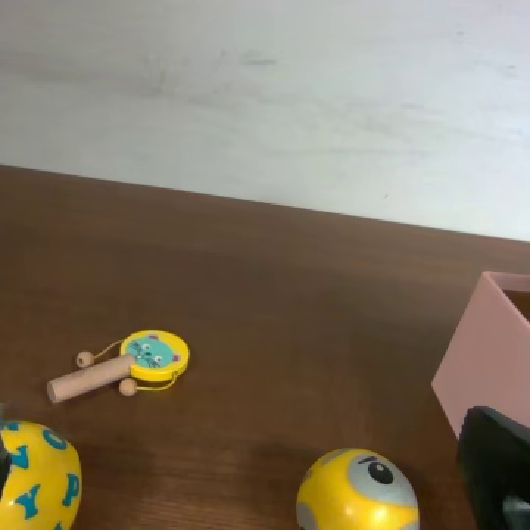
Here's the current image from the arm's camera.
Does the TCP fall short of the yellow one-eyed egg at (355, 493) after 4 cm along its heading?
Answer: Yes.
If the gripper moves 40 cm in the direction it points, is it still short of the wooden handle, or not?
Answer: No.
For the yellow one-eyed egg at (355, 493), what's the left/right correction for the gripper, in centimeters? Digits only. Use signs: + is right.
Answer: 5.4
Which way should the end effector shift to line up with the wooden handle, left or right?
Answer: left
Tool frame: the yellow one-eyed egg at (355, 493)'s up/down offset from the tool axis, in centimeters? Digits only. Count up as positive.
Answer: -11.6
